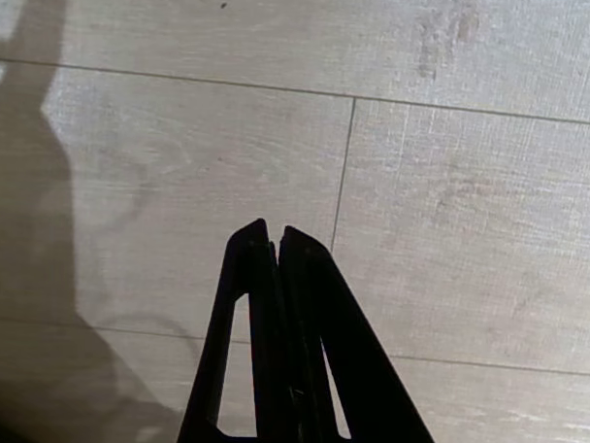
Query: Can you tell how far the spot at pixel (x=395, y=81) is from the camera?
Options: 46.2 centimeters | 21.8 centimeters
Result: 46.2 centimeters
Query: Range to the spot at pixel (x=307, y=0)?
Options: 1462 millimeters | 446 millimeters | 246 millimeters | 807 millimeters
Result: 446 millimeters
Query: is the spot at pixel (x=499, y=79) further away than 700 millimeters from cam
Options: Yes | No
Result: No
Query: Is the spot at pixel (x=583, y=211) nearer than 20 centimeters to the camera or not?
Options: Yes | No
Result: No
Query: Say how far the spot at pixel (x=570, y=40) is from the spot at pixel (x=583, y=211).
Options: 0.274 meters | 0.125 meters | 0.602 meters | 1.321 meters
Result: 0.125 meters
